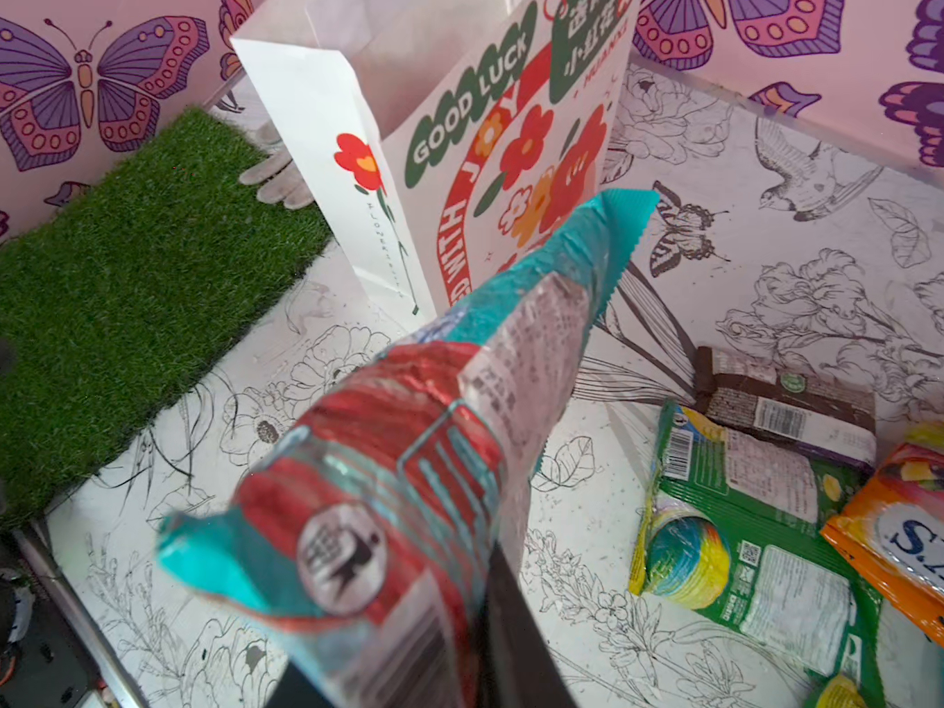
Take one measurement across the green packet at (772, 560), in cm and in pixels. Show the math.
Real size ≈ 12.3 cm
Opposite edges: (744, 634), (812, 458)
Size in the image = √((812 − 744)² + (634 − 458)²) = 189 px
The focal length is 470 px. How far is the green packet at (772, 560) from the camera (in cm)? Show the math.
Distance = focal length × real size ÷ size in the image = 470 × 12.3 ÷ 189 = 30.6 cm
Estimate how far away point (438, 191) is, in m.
0.214
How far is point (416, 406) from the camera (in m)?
0.075
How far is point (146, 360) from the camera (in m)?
0.444
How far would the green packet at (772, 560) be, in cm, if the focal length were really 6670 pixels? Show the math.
Distance = focal length × real size ÷ size in the image = 6670 × 12.3 ÷ 189 = 434.1 cm
